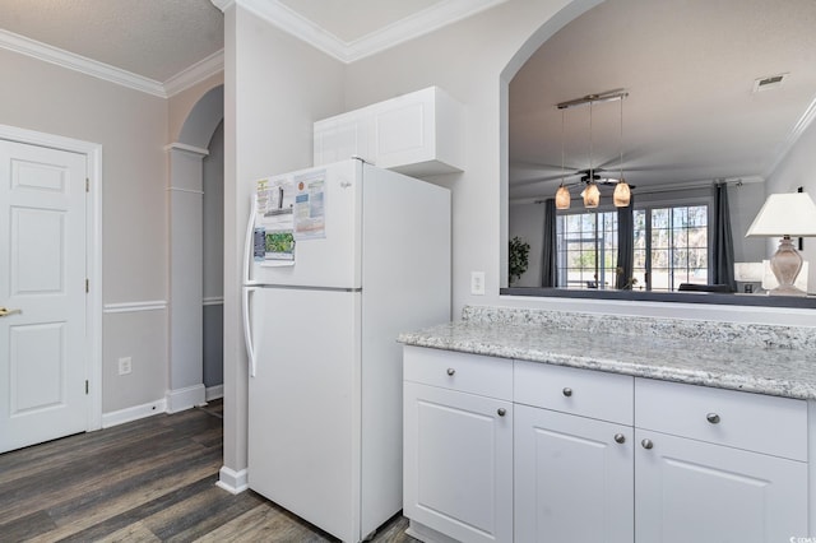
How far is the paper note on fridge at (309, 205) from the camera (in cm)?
188.2
